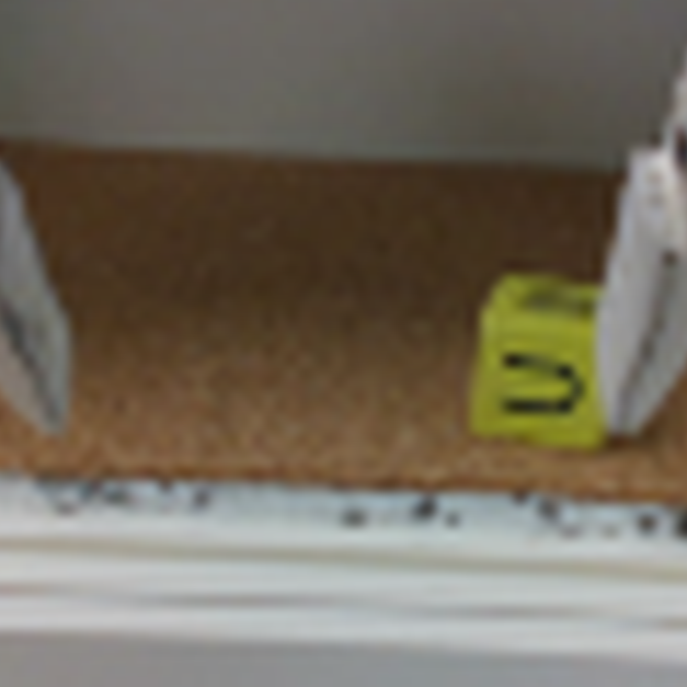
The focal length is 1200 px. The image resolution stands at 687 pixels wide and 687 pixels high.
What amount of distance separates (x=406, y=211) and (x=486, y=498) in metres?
0.218

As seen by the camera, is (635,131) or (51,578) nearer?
(51,578)

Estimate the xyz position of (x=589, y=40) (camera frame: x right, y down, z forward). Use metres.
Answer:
(0.114, -0.141, 0.561)

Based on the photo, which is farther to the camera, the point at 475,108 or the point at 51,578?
the point at 475,108

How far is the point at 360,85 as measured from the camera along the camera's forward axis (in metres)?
0.573

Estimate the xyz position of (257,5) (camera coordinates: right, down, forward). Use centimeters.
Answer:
(-3.9, -15.6, 56.2)

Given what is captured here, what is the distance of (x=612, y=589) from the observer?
0.909 ft

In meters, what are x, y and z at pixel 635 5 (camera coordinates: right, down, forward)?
(0.134, -0.155, 0.554)

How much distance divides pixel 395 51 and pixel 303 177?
0.082 m

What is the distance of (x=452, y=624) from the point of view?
0.266 meters

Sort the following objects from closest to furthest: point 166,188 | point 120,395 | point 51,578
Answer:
1. point 51,578
2. point 120,395
3. point 166,188

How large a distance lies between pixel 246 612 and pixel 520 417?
3.55 inches

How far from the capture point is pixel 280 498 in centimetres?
30.1

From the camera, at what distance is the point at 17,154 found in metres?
0.553

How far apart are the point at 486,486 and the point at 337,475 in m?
0.037

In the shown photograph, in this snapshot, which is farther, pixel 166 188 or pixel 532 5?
pixel 532 5

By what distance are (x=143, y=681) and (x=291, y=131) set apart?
37.6 cm

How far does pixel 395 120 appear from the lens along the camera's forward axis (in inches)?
22.78

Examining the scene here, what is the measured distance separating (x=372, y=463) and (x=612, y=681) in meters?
0.084

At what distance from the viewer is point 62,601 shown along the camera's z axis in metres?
0.269

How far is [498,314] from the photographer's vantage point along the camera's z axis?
1.011 ft

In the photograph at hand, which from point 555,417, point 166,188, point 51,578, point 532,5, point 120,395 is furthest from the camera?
point 532,5

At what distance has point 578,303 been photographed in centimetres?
31.5
